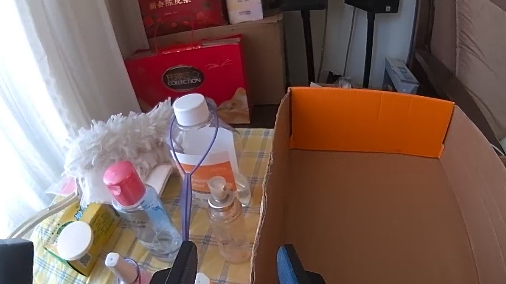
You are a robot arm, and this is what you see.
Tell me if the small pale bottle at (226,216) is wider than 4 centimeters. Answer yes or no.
no

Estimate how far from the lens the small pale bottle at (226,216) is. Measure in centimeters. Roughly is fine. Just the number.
20

